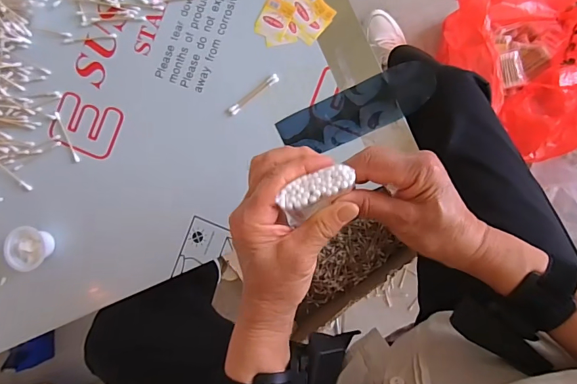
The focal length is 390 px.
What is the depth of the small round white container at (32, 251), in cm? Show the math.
Endpoints: (3, 248), (55, 248)
True span ≈ 6.7 cm
Span in the image = 55 - 3 = 52 px
Distance = focal length · true span / span in the image = 390 · 6.7 / 52 = 50.2 cm
